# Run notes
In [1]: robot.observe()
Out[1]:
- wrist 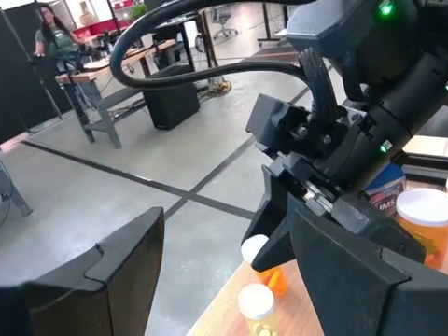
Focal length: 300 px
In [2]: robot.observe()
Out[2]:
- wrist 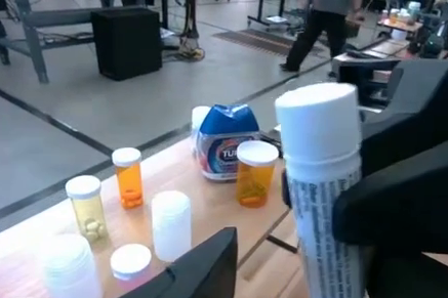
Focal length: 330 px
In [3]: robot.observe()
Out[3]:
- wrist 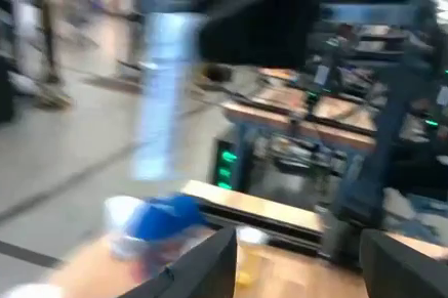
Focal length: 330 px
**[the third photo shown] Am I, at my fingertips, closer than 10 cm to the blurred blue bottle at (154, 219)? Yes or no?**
No

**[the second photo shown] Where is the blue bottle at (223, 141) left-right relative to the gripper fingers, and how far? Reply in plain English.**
7.0 cm left or so.

